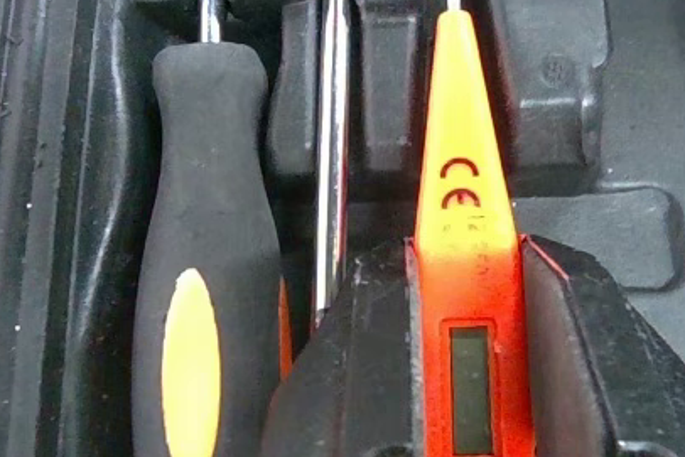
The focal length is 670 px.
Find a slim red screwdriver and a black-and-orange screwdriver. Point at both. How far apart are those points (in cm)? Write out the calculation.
Slim red screwdriver: at (461, 327), depth ≈ 9.1 cm
Black-and-orange screwdriver: at (203, 375), depth ≈ 9.5 cm
Difference across the image ≈ 3.7 cm
Depth difference = 9.5 - 9.1 = 0.4 cm
Distance = √(difference across the image² + depth difference²) = √(3.7² + 0.4²) = 3.7 cm
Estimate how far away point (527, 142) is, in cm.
11.0
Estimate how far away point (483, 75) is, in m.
0.114
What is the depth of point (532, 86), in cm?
10.8
